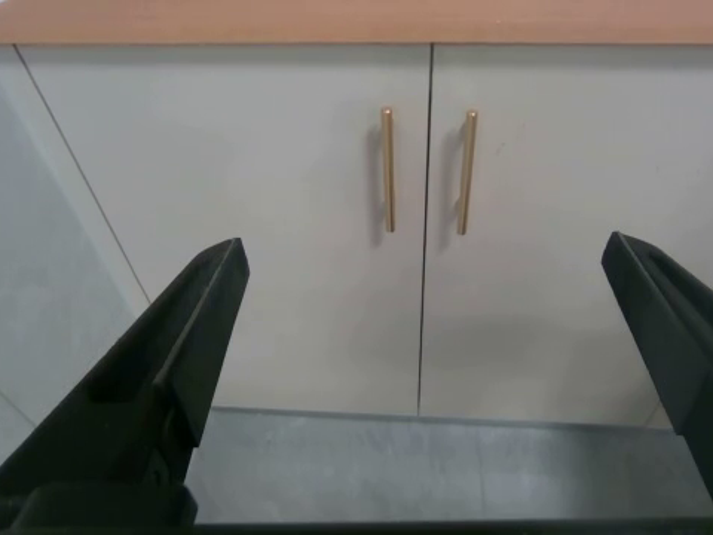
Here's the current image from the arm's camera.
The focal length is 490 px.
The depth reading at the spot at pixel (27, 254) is fifty-five centimetres.
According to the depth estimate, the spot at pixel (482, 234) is fifty-six centimetres from the camera.
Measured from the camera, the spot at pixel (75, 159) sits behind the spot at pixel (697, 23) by seventeen centimetres.
